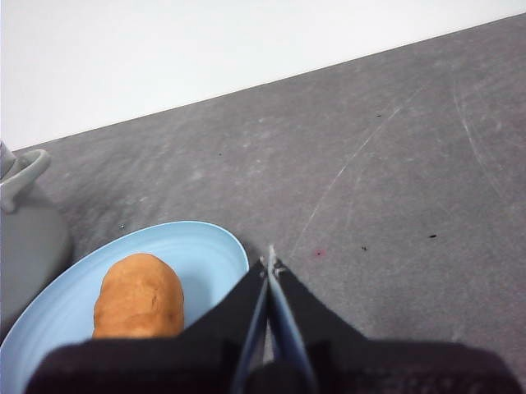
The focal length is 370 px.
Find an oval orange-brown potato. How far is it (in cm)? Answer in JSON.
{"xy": [140, 303], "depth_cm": 23.7}
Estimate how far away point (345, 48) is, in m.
0.714
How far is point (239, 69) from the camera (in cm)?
74.8
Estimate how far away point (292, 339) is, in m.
0.084
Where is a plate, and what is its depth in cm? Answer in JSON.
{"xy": [209, 260], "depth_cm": 32.9}
